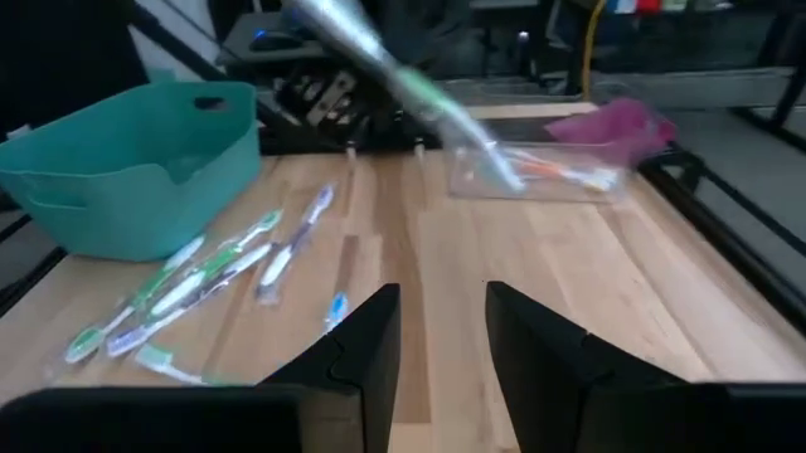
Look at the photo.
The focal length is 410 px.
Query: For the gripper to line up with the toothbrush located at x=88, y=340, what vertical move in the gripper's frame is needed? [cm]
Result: 15.6cm down.
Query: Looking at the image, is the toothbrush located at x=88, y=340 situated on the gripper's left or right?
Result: Left.
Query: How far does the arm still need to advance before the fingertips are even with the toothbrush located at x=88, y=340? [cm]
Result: About 18.9cm.
